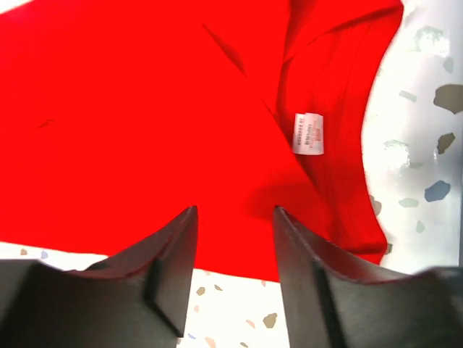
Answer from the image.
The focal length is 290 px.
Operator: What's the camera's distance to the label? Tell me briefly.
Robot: The depth of the label is 18.7cm.
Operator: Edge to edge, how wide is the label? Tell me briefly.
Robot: The physical width of the label comes out to 1.9cm.
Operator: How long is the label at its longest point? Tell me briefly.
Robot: The longest side of the label is approximately 2.7cm.
